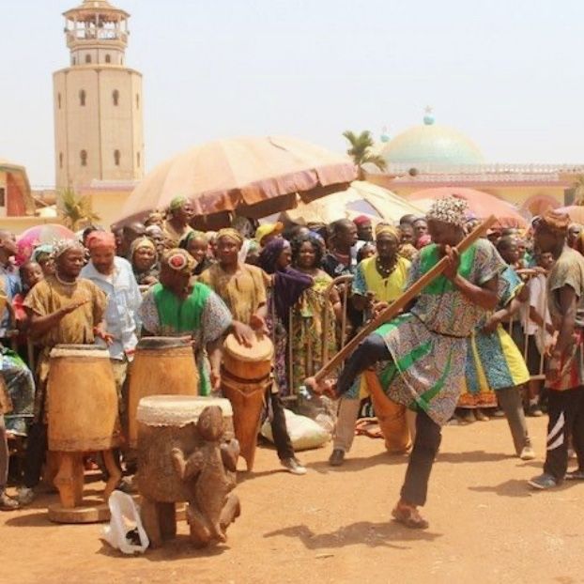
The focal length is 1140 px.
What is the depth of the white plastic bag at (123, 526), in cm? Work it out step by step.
Opposite edges: (126, 492), (126, 555)
True size ≈ 31.3 cm
Apparent size = 555 - 492 = 63 px
Distance = focal length * true size / apparent size = 1140 * 31.3 / 63 = 566.4 cm
